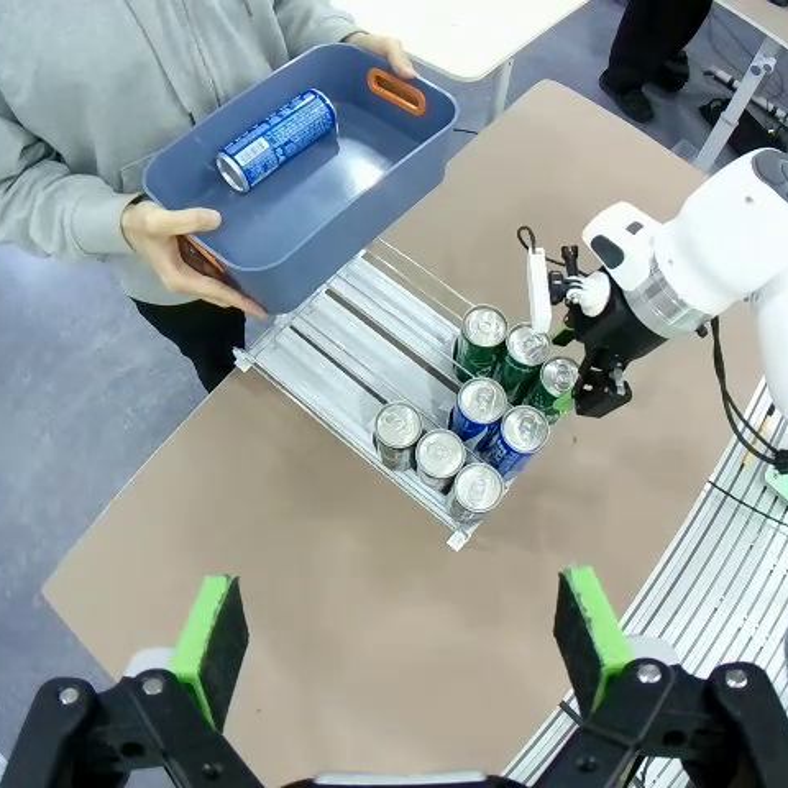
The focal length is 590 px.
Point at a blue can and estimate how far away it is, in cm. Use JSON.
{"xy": [306, 119], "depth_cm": 56.6}
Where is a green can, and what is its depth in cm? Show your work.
Location: (485, 327)
Endpoints: (459, 338), (503, 352)
Span in pixels = sqrt((503 - 459)^2 + (352 - 338)^2) = 46 px
Physical span ≈ 5.1 cm
Distance from the camera = focal length * physical span / span in pixels = 590 * 5.1 / 46 = 65.4 cm
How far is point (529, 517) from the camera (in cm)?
71.5
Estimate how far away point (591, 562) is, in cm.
69.6
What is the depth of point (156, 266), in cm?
50.3
